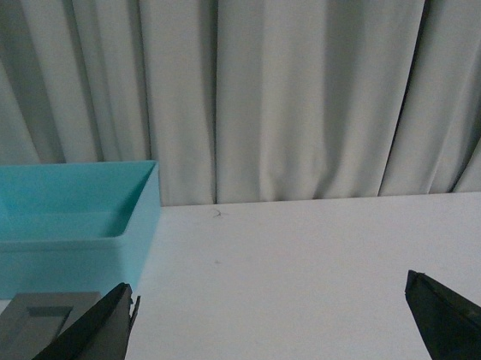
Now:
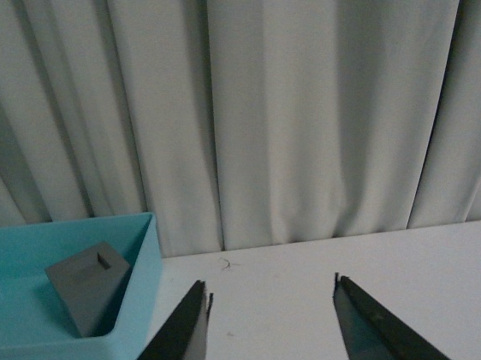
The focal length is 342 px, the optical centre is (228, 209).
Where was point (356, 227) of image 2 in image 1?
[334, 190]
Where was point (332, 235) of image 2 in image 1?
[313, 197]
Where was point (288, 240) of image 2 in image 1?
[273, 198]
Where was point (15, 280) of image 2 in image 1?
[27, 216]
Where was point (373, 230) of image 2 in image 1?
[349, 195]
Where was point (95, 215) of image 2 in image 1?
[105, 159]
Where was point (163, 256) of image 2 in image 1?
[161, 203]
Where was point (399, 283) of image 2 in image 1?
[365, 235]
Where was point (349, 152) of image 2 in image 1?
[331, 121]
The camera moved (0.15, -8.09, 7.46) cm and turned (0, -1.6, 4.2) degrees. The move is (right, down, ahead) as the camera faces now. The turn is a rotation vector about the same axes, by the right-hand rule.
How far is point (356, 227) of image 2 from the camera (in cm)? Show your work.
Match in image 1: (334, 190)
Lens distortion: small
With the camera's turn undone = (334, 190) rotated by (0, 1.6, -4.2) degrees = (343, 182)
Disparity in y = 182 − 227 = -45 px
Pixels from centre = 182 − 209 = -27 px
Depth = (focal length × move down − pixels from centre × move ahead) / disparity = (342 × (-8.09) − (-27) × 7.46) / (-45) = (-2766.78 − (-201.42)) / (-45) = -2565.36 / (-45) = 57.0 cm
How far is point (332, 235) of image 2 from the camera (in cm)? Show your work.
Match in image 1: (313, 197)
Lens distortion: small
With the camera's turn undone = (313, 197) rotated by (0, 1.6, -4.2) degrees = (322, 190)
Disparity in y = 190 − 235 = -45 px
Pixels from centre = 190 − 209 = -19 px
Depth = (focal length × move down − pixels from centre × move ahead) / disparity = (342 × (-8.09) − (-19) × 7.46) / (-45) = (-2766.78 − (-141.74)) / (-45) = -2625.04 / (-45) = 58.3 cm
